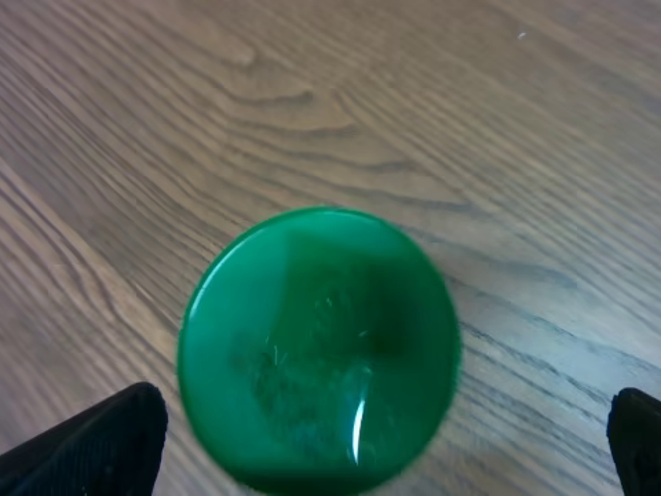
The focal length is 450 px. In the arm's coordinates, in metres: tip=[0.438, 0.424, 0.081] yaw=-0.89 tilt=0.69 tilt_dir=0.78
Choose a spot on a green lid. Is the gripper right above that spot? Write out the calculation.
Green lid: at (320, 342)
Where the gripper would land: (395, 410)
Gap right in the image ≈ -0.017 m
Gap up in the image ≈ 0.014 m
Image right, in the arm's axes = (cos(yaw), sin(yaw)) = (cos(-0.89), sin(-0.89)) = (0.629, -0.777)
Image up, in the arm's axes = (-sin(yaw), cos(yaw)) = (0.777, 0.629)
Move = gap right * image right + gap up * image up = -0.017 * (0.629, -0.777) + 0.014 * (0.777, 0.629) = (0.000, 0.022) m
New position = tip + move = (0.438, 0.424) + (0.000, 0.022) = (0.438, 0.446) m
Length of the move = sqrt(0.000^2 + 0.022^2) = 0.022 m
Lined up (within 0.02 m)? 0.022 >= 0.02, so no
